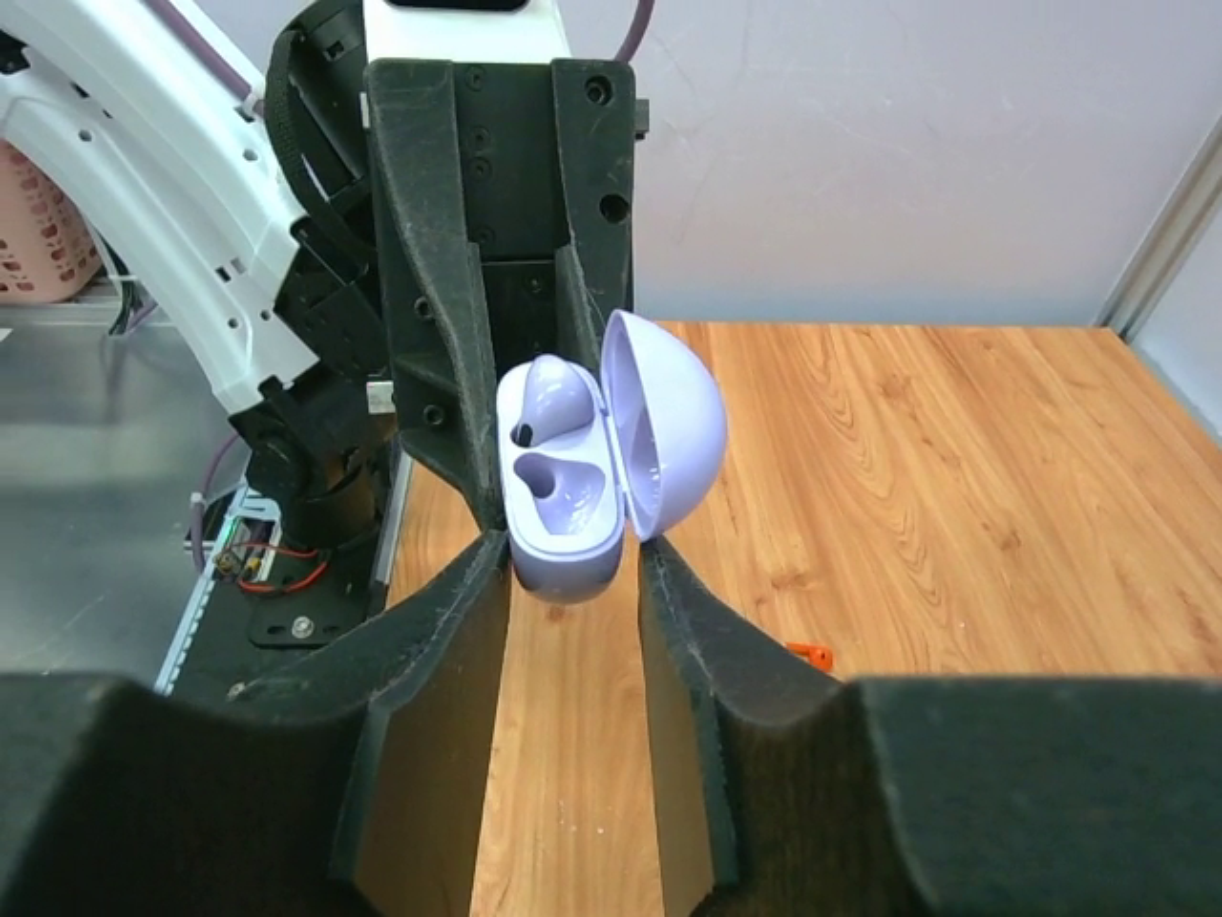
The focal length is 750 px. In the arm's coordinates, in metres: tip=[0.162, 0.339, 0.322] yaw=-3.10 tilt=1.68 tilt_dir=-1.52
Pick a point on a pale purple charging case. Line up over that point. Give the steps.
Pale purple charging case: at (642, 467)
Where the gripper would land: (573, 551)
Offset right in the image ≈ 0.011 m
Offset up in the image ≈ -0.004 m
Image right, in the arm's axes = (cos(yaw), sin(yaw)) = (cos(-3.10), sin(-3.10)) = (-0.999, -0.042)
Image up, in the arm's axes = (-sin(yaw), cos(yaw)) = (0.042, -0.999)
Move = offset right × image right + offset up × image up = 0.011 × (-0.999, -0.042) + (-0.004) × (0.042, -0.999) = (-0.011, 0.004) m
New position = tip + move = (0.162, 0.339) + (-0.011, 0.004) = (0.151, 0.343) m
Length of the move = √((-0.011)² + 0.004²) = 0.012 m
Lined up before moving (within 0.02 m)? 0.012 < 0.02, so yes
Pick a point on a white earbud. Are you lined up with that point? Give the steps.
White earbud: at (558, 405)
Where the gripper would land: (573, 551)
Offset right in the image ≈ -0.005 m
Offset up in the image ≈ 0.009 m
Image right, in the arm's axes = (cos(yaw), sin(yaw)) = (cos(-3.10), sin(-3.10)) = (-0.999, -0.042)
Image up, in the arm's axes = (-sin(yaw), cos(yaw)) = (0.042, -0.999)
Move = offset right × image right + offset up × image up = -0.005 × (-0.999, -0.042) + 0.009 × (0.042, -0.999) = (0.005, -0.009) m
New position = tip + move = (0.162, 0.339) + (0.005, -0.009) = (0.167, 0.330) m
Length of the move = √(0.005² + (-0.009)²) = 0.010 m
Lined up (within 0.02 m)? 0.010 < 0.02, so yes
